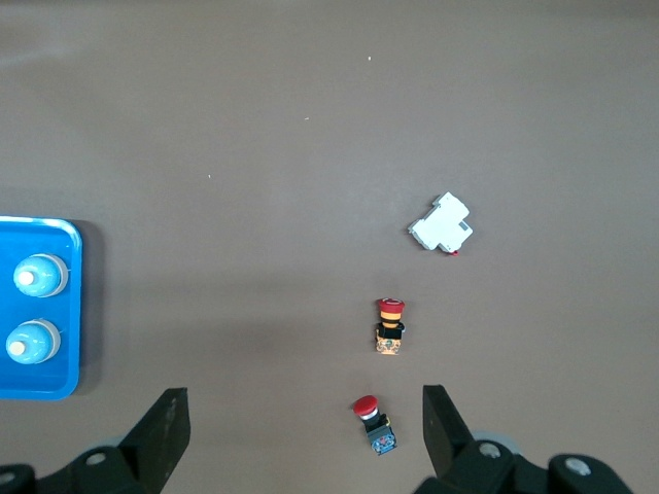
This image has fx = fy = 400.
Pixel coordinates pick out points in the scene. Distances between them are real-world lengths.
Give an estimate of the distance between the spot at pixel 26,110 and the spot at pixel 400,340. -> 644 millimetres
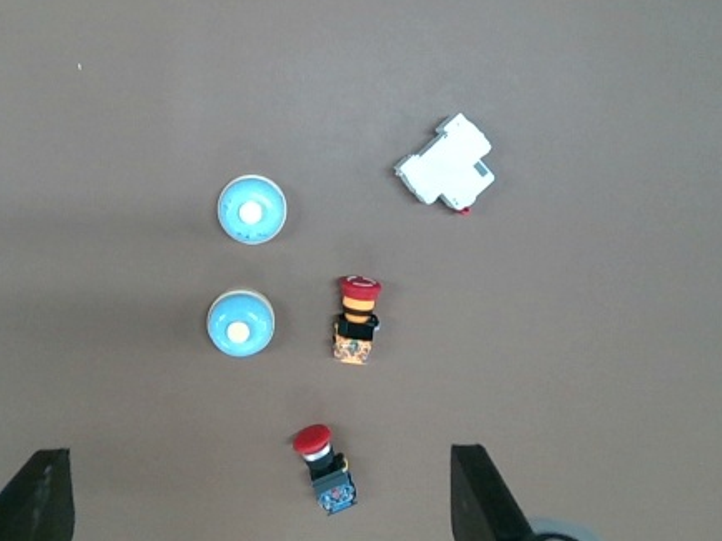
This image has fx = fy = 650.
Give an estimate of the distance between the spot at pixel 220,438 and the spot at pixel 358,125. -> 331 millimetres
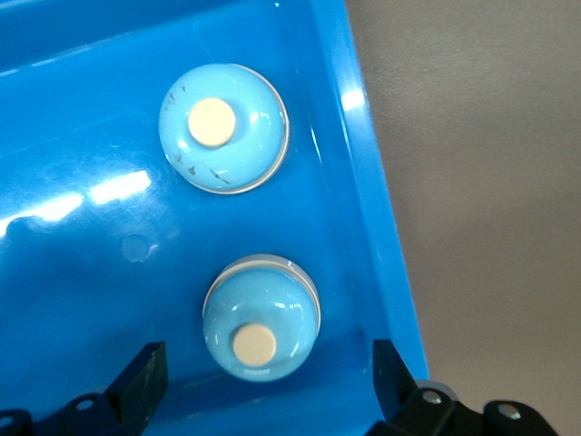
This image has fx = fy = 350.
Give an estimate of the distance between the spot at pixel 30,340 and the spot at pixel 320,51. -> 228 millimetres
